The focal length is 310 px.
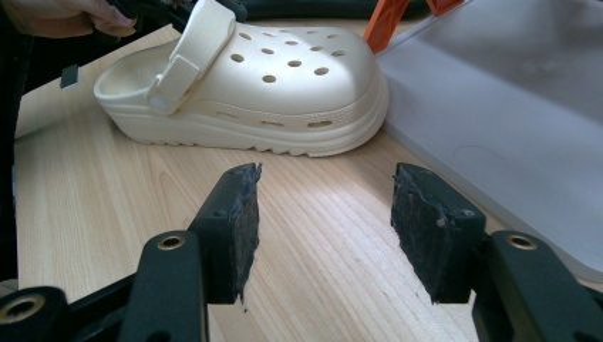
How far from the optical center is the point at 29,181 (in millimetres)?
295

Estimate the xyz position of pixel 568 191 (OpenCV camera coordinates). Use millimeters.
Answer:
(162, 12, 186)

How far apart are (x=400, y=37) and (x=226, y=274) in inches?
11.98

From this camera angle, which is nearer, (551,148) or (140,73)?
(551,148)

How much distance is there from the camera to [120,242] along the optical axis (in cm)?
23.4

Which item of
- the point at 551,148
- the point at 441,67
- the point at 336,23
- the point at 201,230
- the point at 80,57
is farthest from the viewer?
the point at 80,57

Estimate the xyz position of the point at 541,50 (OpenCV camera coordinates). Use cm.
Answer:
(20.6, -10.4, 26.2)

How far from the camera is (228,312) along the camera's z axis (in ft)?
0.62

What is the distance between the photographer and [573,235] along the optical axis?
0.17 meters

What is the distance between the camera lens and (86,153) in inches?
11.96

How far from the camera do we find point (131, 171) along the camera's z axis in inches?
10.90

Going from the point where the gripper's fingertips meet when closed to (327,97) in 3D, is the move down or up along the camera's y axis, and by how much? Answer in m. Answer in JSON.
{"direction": "up", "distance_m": 0.058}

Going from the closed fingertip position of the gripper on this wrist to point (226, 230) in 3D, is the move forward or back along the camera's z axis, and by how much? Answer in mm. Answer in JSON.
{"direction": "back", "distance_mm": 45}

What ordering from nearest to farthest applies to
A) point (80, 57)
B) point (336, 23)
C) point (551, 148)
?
1. point (551, 148)
2. point (336, 23)
3. point (80, 57)

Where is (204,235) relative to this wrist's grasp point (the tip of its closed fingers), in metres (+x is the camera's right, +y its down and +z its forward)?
(-0.030, 0.006, -0.044)

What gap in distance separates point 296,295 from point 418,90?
0.19m

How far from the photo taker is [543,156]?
0.20 m

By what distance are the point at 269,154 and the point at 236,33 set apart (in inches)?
3.77

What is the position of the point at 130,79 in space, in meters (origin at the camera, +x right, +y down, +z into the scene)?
(-0.156, -0.085, 0.281)

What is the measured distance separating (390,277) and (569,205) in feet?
0.37

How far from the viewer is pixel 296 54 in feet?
0.72

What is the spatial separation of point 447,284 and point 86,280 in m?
0.24

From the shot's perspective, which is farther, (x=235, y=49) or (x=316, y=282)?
(x=235, y=49)

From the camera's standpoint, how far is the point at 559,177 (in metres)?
0.19

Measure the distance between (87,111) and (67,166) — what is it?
3.10 inches

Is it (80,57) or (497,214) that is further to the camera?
(80,57)

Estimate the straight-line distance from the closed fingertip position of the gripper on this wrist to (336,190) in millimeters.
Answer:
116
